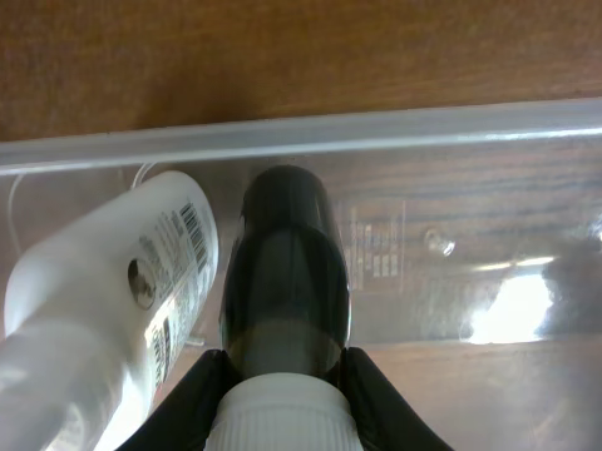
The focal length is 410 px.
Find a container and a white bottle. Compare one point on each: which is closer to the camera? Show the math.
Container: pixel (511, 204), depth ≈ 18.3 cm
White bottle: pixel (109, 283), depth ≈ 9.7 cm
Depths: 9.7 < 18.3
Answer: white bottle
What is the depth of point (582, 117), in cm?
17.0
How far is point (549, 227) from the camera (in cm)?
18.6
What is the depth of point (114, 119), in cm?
17.7
